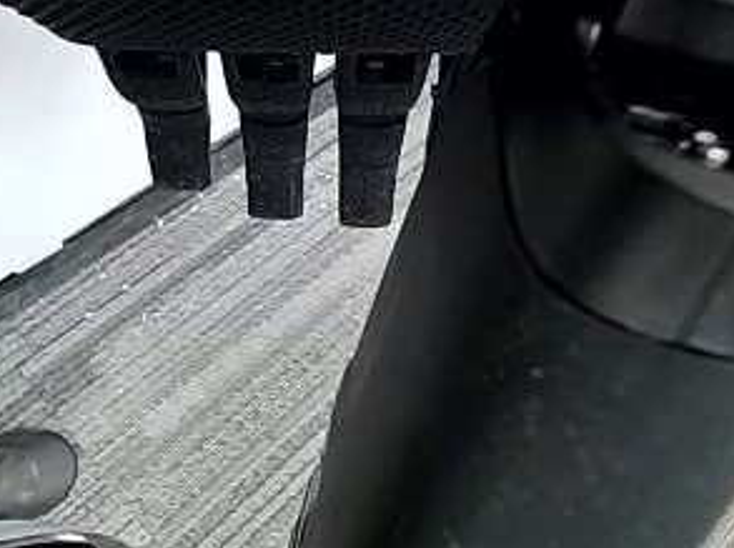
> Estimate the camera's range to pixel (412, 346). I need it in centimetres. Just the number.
7.0
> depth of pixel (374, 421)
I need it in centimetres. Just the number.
7.6
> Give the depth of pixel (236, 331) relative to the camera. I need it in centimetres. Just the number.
64.1
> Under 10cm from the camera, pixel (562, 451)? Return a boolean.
true
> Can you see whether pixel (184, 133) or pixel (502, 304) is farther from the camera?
pixel (184, 133)
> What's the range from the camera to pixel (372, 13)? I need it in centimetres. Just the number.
8.1
